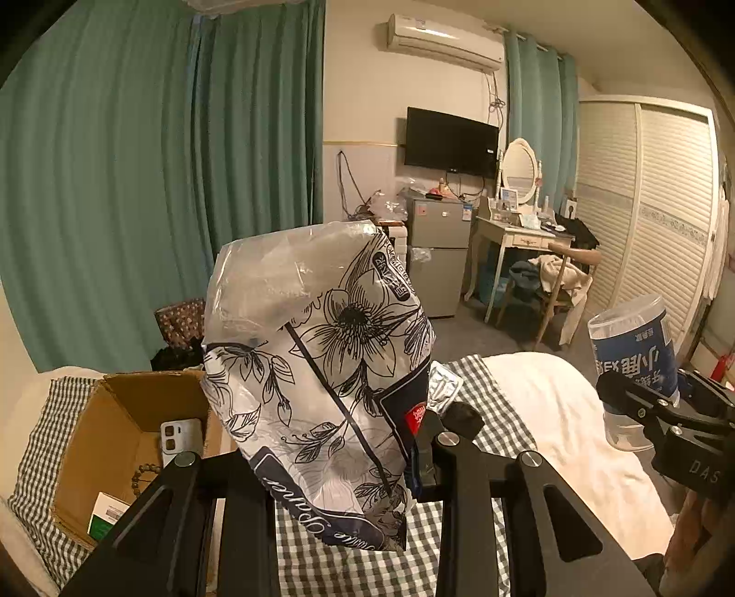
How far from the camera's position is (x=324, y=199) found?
1.726 metres

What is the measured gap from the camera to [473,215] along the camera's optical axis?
1810mm

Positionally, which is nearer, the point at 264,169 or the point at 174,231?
the point at 174,231

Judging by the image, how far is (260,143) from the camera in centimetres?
151.0

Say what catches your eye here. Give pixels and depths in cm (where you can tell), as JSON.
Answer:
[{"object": "open cardboard box", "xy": [120, 413]}, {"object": "white phone", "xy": [179, 436], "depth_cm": 33.5}, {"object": "flower-printed tissue pack", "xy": [321, 376], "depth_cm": 7.1}, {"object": "white sheet", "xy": [542, 413], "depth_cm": 42.1}]

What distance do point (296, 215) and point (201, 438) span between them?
5.561ft

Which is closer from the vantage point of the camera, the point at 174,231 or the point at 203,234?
the point at 174,231

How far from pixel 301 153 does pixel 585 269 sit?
192.9 centimetres

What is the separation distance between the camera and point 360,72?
132.1cm

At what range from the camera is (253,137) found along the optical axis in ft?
4.865

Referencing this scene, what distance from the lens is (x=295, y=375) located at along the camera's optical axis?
0.069m

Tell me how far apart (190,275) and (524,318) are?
2.343 meters

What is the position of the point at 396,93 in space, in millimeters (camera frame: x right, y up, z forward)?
(257, 1423, 1406)

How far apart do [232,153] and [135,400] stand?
173.6 cm

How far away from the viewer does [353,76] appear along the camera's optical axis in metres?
1.337

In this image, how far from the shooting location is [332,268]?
0.241 ft

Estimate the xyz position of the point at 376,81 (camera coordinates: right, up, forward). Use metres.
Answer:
(0.129, 1.499, 1.357)

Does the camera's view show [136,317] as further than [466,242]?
No
